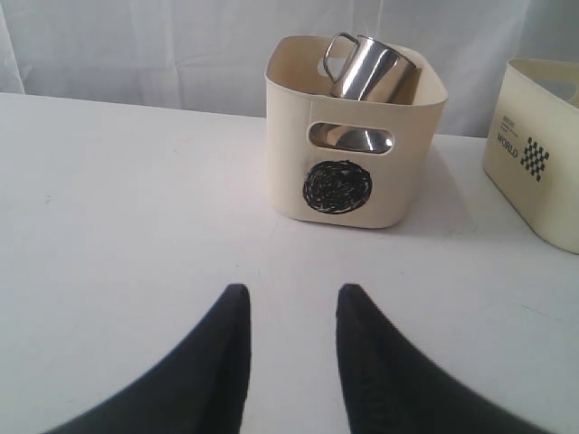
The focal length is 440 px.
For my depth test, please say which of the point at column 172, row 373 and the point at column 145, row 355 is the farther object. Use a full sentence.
Measured from the camera, the farther of the point at column 172, row 373 and the point at column 145, row 355 is the point at column 145, row 355.

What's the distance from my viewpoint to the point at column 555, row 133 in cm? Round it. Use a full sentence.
Seen from the camera, the point at column 555, row 133 lies at a depth of 45 cm.

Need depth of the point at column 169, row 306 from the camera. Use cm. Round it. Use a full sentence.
The distance from the camera to the point at column 169, row 306 comes out to 36 cm.

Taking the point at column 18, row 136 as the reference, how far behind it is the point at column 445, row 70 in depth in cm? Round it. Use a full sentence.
The extra depth of the point at column 445, row 70 over the point at column 18, row 136 is 13 cm.

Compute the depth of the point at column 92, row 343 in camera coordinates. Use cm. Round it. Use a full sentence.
From the viewpoint of this photo, the point at column 92, row 343 is 32 cm away.

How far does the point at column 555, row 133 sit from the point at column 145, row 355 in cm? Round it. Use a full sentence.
Going straight from the point at column 145, row 355 to the point at column 555, row 133 covers 43 cm.

